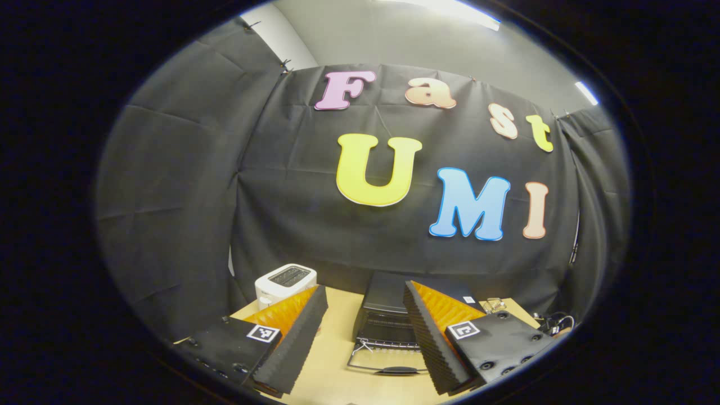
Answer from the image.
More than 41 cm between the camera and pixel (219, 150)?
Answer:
Yes
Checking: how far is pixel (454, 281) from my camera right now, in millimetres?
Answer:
About 525 mm
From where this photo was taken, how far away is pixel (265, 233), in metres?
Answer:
About 0.786 m
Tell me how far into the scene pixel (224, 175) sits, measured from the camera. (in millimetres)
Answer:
About 653 mm
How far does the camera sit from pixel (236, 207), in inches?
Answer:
About 29.7 in
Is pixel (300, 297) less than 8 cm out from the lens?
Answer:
No
